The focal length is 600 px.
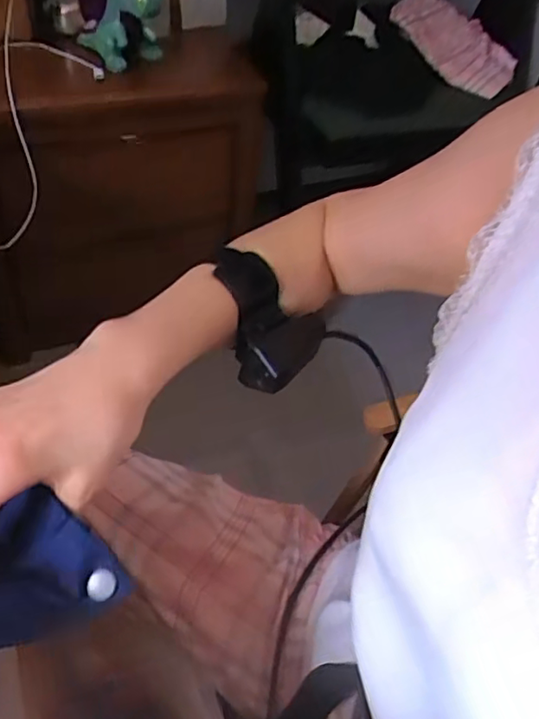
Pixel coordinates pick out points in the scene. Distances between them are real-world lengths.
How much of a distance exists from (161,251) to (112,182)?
0.470 feet

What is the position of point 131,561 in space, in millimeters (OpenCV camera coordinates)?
(-118, 172, 507)

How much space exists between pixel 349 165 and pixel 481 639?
93.7 cm

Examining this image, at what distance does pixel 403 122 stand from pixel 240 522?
2.639 feet

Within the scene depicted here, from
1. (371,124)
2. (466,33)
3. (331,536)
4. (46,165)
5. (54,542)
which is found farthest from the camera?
(466,33)

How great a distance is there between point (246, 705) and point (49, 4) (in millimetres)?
987

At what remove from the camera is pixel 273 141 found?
0.996 meters

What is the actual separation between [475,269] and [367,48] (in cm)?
96.4

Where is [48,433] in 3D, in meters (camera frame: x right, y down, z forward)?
(-0.114, 0.038, 0.306)

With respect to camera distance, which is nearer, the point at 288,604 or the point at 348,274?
the point at 348,274

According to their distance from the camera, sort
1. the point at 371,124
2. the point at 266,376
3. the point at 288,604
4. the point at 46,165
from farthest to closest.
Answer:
the point at 371,124 → the point at 46,165 → the point at 288,604 → the point at 266,376

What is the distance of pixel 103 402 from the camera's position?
1.044 ft

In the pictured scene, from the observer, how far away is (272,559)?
0.514 metres

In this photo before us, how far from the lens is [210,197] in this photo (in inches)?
39.80

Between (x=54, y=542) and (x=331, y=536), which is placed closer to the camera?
(x=54, y=542)

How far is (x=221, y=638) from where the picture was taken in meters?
0.473

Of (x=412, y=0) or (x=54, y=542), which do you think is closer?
(x=54, y=542)

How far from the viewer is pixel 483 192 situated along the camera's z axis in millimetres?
325

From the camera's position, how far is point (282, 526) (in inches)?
21.32

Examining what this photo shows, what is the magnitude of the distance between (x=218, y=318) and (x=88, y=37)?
31.18 inches

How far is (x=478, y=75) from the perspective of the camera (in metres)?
1.110

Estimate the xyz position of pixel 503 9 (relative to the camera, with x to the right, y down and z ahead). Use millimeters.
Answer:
(441, -659, 1152)

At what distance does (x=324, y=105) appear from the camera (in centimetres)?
101.8
